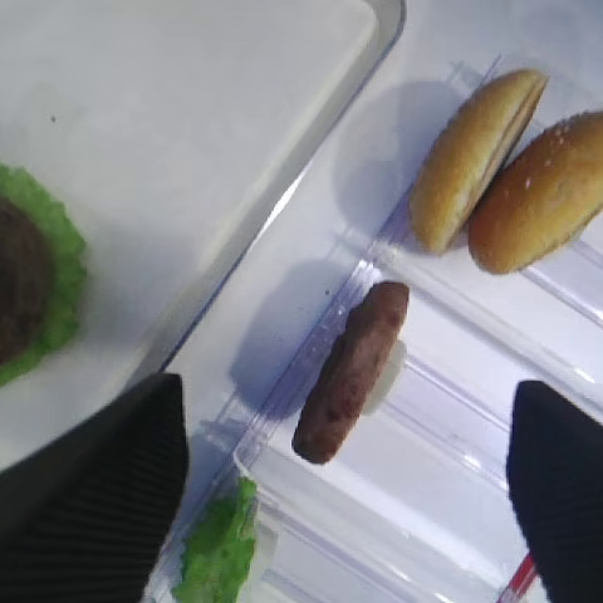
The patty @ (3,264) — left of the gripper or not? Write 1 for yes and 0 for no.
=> 1
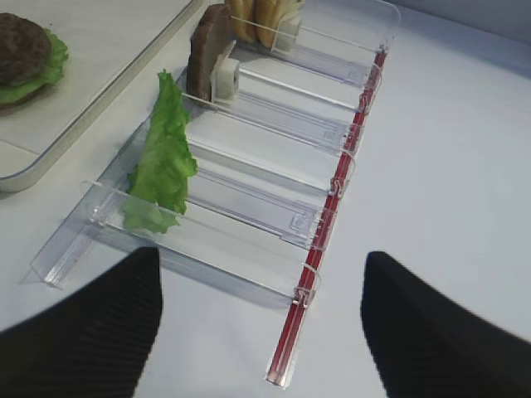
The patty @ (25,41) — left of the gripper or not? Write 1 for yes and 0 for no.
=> 1
